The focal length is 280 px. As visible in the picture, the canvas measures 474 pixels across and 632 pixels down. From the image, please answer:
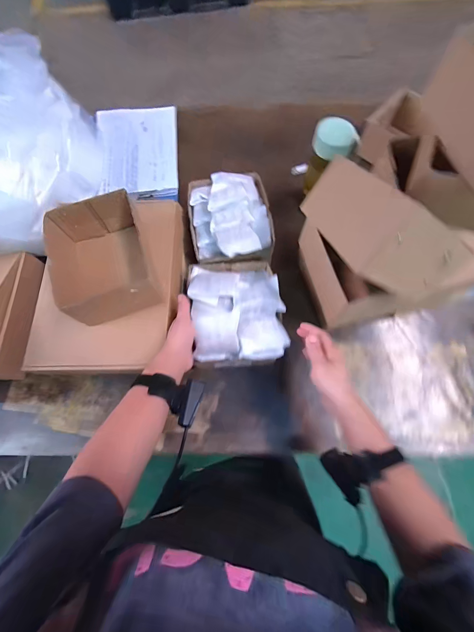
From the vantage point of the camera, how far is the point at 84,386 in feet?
1.851

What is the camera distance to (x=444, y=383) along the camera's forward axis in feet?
1.803

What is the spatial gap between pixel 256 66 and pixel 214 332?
2.069 meters

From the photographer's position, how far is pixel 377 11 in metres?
1.724

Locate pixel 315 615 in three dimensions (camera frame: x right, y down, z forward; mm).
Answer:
(54, 205, 194)

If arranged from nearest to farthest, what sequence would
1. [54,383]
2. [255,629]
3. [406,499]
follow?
[255,629] → [406,499] → [54,383]

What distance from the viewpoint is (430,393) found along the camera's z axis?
1.786 ft

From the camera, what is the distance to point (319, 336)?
45.2cm

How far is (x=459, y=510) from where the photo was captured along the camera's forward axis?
109.9cm

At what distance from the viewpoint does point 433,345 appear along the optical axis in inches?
22.37

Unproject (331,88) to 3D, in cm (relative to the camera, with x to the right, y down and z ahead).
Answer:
(61.0, -146.4, 182.2)

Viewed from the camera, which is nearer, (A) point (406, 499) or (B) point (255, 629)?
(B) point (255, 629)

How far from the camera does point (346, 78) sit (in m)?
1.826

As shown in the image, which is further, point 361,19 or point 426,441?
point 361,19

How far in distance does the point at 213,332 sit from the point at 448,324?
47.4 cm

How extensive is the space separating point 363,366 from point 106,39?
2.048 m

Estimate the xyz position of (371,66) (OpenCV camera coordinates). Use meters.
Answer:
(0.856, -1.590, 1.804)

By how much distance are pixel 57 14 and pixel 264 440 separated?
218.0 centimetres

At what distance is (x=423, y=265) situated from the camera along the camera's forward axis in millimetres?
359

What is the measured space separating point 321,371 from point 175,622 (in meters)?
0.300

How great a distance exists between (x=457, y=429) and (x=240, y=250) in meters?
0.519

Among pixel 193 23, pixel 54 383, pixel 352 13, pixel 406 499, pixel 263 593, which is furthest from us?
pixel 352 13

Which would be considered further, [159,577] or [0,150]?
[0,150]
